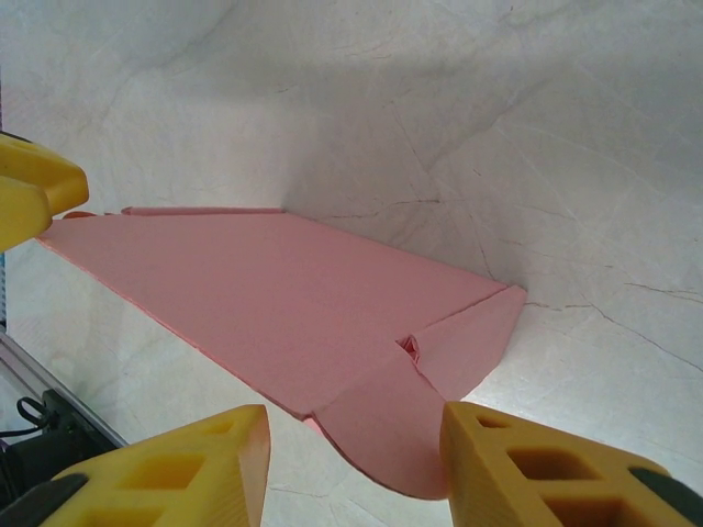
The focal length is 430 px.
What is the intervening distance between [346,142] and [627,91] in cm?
13.3

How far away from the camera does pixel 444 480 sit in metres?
0.086

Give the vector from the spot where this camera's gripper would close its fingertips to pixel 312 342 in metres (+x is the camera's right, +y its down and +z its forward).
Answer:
(-0.010, -0.016, 0.015)

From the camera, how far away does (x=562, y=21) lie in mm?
174

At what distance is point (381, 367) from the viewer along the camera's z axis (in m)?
0.102

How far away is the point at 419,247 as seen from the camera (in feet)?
0.724

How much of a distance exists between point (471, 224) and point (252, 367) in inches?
5.59

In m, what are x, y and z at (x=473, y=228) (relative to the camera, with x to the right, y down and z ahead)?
(0.060, -0.017, 0.203)

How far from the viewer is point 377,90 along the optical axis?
227 millimetres

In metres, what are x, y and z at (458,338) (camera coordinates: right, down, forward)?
(0.035, 0.023, 0.135)

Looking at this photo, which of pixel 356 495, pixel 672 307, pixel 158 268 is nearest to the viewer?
pixel 158 268

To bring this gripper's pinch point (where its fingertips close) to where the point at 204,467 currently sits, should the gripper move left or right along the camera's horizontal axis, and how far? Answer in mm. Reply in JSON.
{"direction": "left", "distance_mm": 23}

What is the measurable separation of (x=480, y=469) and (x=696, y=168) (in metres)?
0.152

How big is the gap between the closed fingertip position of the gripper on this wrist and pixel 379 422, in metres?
0.007

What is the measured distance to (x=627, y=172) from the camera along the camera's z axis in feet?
0.542

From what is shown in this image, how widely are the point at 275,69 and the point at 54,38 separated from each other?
33.8 centimetres

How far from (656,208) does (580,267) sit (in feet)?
0.112

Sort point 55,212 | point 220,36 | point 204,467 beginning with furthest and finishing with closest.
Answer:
point 220,36, point 55,212, point 204,467

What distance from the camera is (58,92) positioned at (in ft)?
1.488

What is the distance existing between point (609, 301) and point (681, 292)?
2.4 centimetres

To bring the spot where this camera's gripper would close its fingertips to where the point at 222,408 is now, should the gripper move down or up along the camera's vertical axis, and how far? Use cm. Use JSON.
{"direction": "down", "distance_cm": 7.5}

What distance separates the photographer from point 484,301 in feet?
0.537

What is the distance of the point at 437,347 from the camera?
0.405 ft

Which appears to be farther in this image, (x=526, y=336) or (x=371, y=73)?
(x=371, y=73)

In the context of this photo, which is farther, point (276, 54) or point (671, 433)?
point (276, 54)

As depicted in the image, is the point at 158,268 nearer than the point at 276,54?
Yes

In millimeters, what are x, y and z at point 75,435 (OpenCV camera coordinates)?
(-294, 185, 463)
